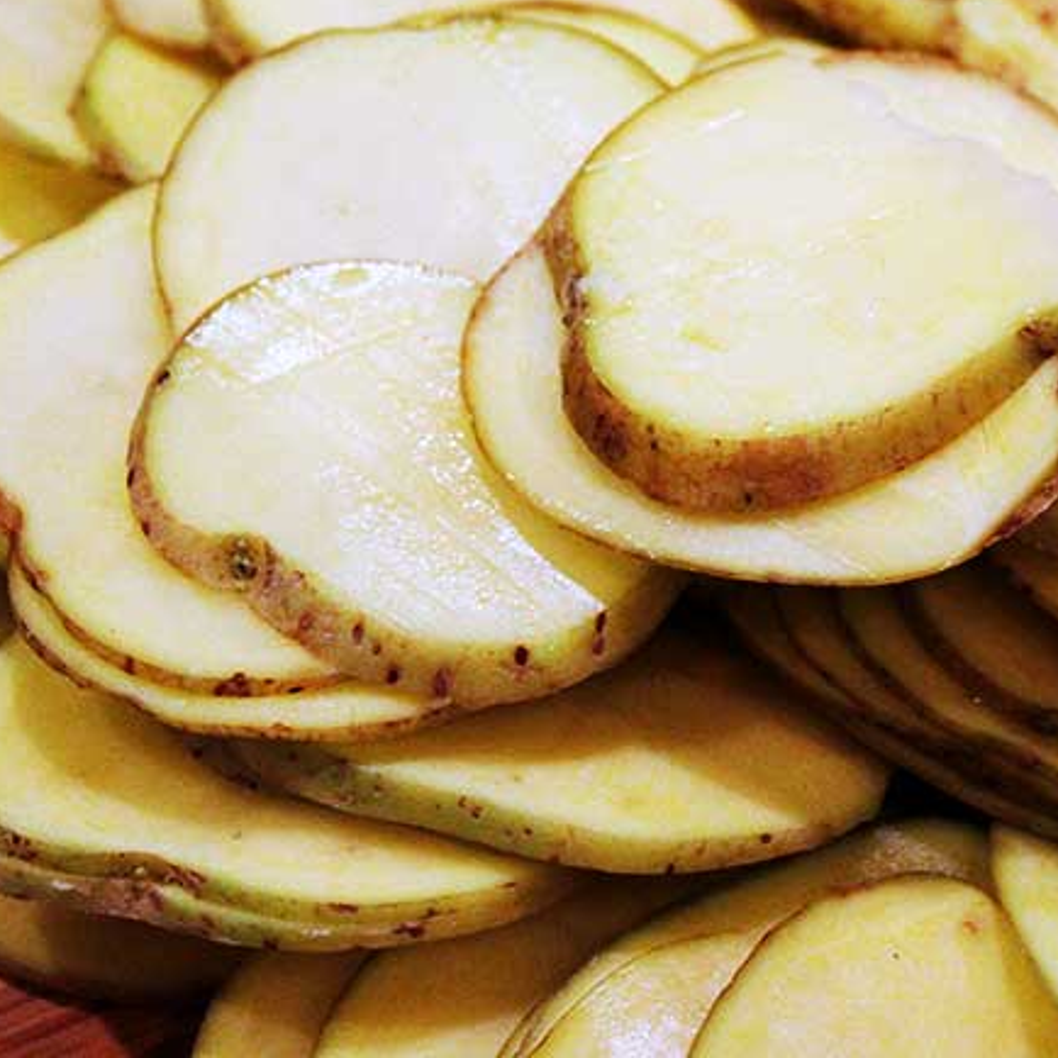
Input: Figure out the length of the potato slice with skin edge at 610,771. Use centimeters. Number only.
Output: 7.0
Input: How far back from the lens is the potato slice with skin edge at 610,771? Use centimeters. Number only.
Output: 39.4
